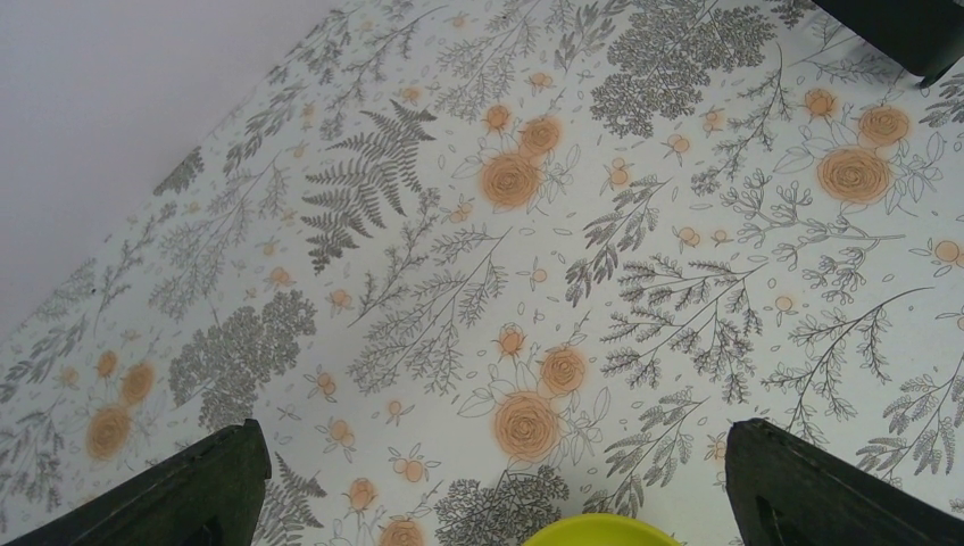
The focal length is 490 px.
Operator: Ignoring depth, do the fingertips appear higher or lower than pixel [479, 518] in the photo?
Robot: Higher.
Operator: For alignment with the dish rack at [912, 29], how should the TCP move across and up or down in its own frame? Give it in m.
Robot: 0.240m to the right, then 0.079m up.
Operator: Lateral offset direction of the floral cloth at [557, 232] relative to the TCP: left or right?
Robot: Right.
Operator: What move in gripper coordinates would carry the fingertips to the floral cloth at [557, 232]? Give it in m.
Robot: 0.046m to the right, then 0.048m down, then 0.248m forward.
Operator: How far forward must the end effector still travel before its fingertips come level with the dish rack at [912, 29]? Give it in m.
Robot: 0.243m.
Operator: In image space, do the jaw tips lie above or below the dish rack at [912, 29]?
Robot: Below.
